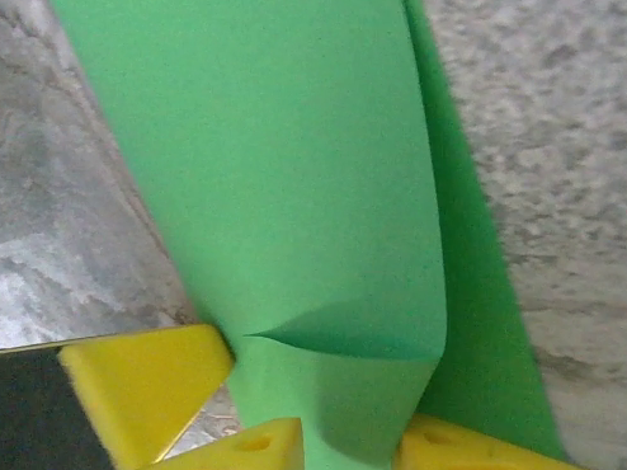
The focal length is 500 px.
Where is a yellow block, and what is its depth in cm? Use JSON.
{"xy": [142, 384], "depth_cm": 11.7}
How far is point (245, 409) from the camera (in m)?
0.144
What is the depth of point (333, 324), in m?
0.103
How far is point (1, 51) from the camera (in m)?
0.174
